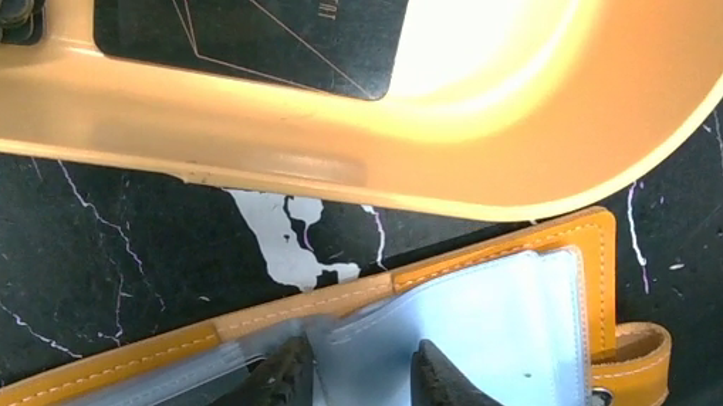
Input: How far are the pincers' tips from the dark card located at (260, 6)?
A. 4.0 cm B. 5.6 cm C. 2.8 cm D. 7.9 cm
Output: D
